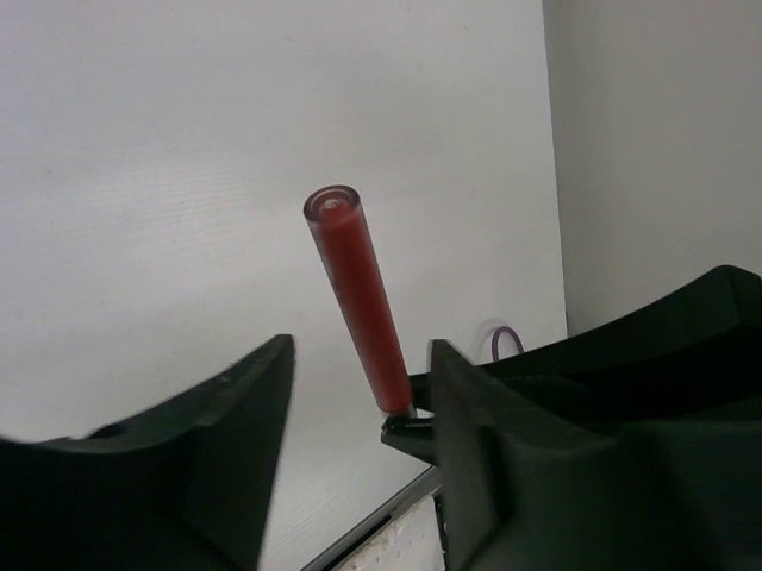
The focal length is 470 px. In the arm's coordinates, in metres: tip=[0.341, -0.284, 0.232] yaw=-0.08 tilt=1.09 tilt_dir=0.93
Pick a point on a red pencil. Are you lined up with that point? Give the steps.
Red pencil: at (356, 297)
Where the gripper would land if lowered straight down: (359, 345)
Error right in the picture ≈ -0.020 m
Error up in the picture ≈ 0.016 m
Picture right, in the arm's axes = (cos(yaw), sin(yaw)) = (cos(-0.08), sin(-0.08)) = (0.997, -0.080)
Picture up, in the arm's axes = (-sin(yaw), cos(yaw)) = (0.080, 0.997)
Move = error right · picture right + error up · picture up = -0.020 · (0.997, -0.080) + 0.016 · (0.080, 0.997) = (-0.019, 0.018) m
New position = tip + move = (0.341, -0.284) + (-0.019, 0.018) = (0.322, -0.266) m
Distance to move = √((-0.019)² + 0.018²) = 0.026 m
Lined up (within 0.02 m)? 0.026 ≥ 0.02, so no
